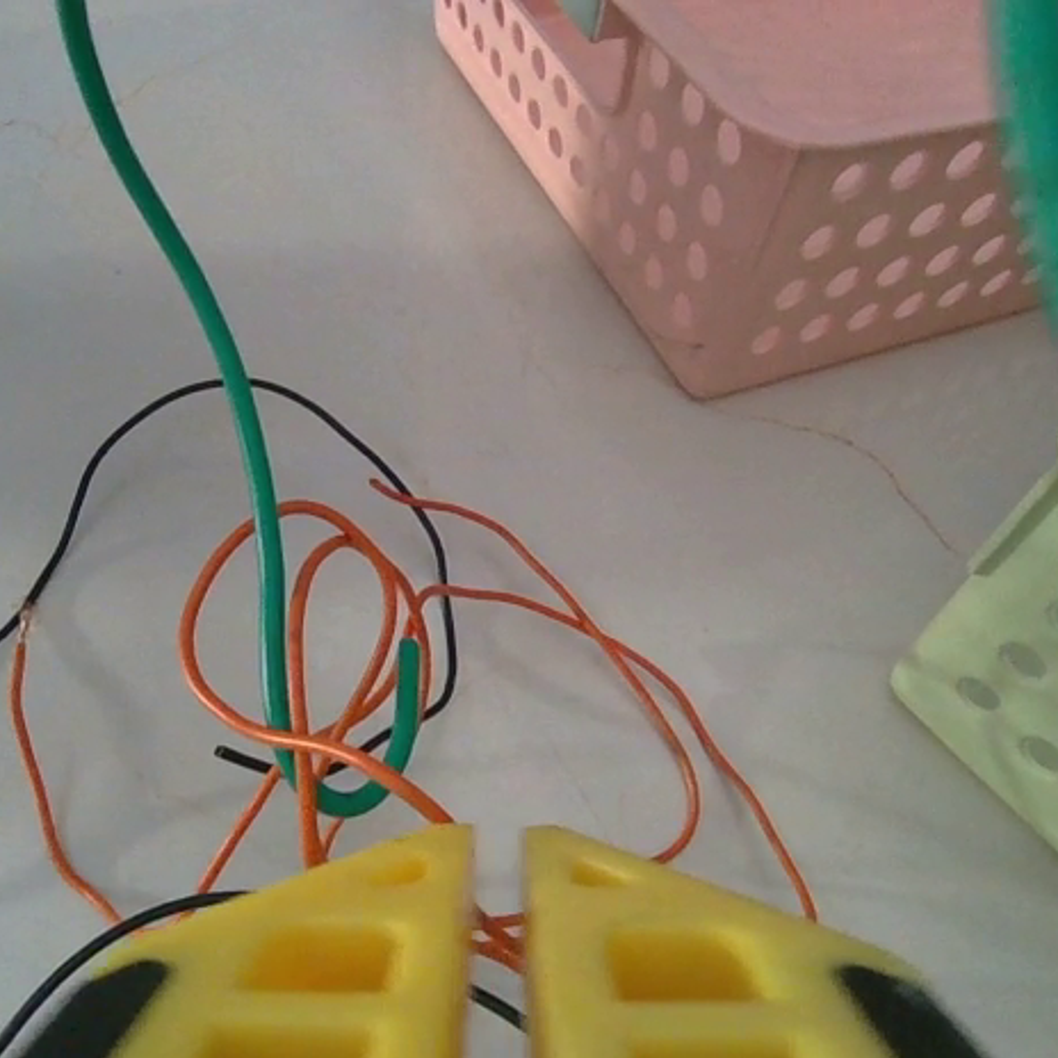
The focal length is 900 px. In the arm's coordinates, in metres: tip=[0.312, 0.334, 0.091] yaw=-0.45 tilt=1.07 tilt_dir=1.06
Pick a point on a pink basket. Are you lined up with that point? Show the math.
Pink basket: at (771, 169)
Going straight down, the gripper lands at: (450, 980)
Offset right in the image ≈ 0.053 m
Offset up in the image ≈ 0.132 m
Image right, in the arm's axes = (cos(yaw), sin(yaw)) = (cos(-0.45), sin(-0.45)) = (0.900, -0.435)
Image up, in the arm's axes = (-sin(yaw), cos(yaw)) = (0.435, 0.900)
Move = offset right × image right + offset up × image up = 0.053 × (0.900, -0.435) + 0.132 × (0.435, 0.900) = (0.105, 0.096) m
New position = tip + move = (0.312, 0.334) + (0.105, 0.096) = (0.417, 0.430) m
Length of the move = √(0.105² + 0.096²) = 0.142 m
Lined up (within 0.02 m)? 0.142 ≥ 0.02, so no
